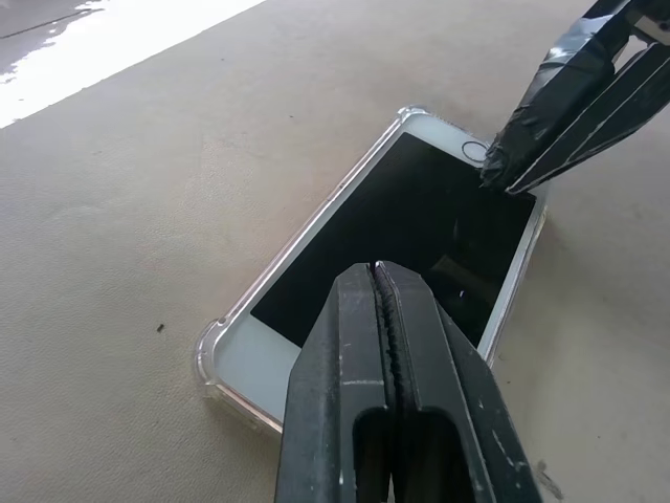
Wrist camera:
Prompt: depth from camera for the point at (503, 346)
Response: About 4.4 in

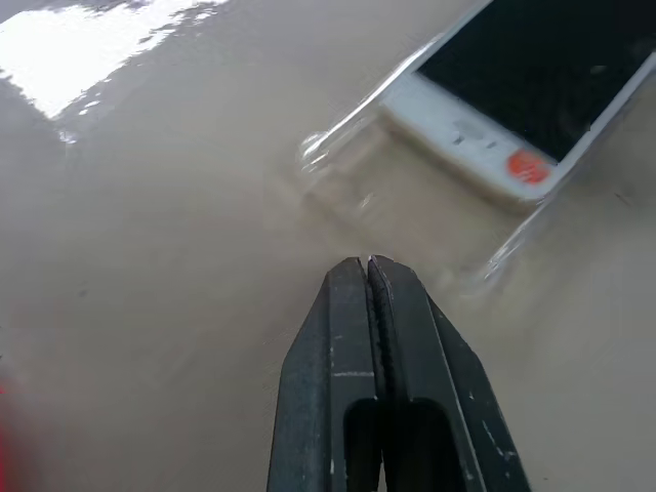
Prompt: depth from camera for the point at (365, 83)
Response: About 4.9 in

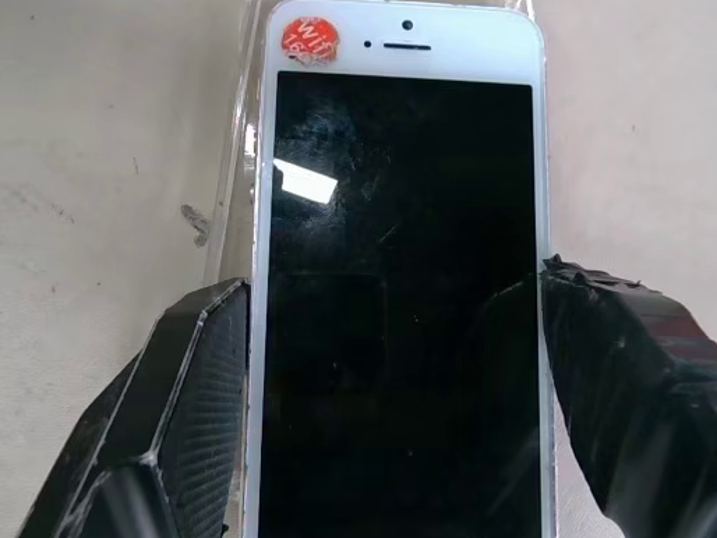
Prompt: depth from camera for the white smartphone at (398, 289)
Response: About 3.8 in

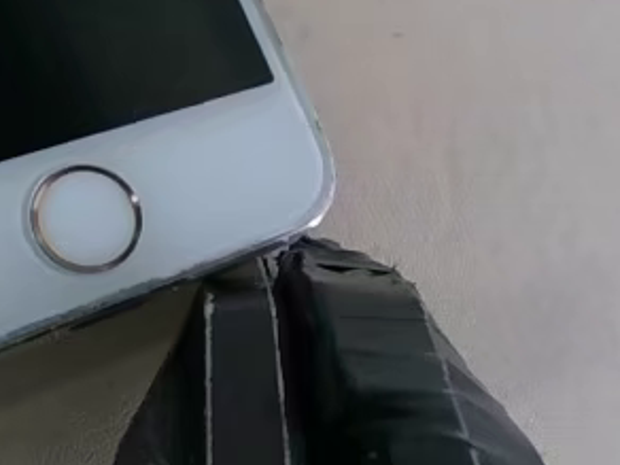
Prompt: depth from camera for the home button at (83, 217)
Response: About 3.3 in

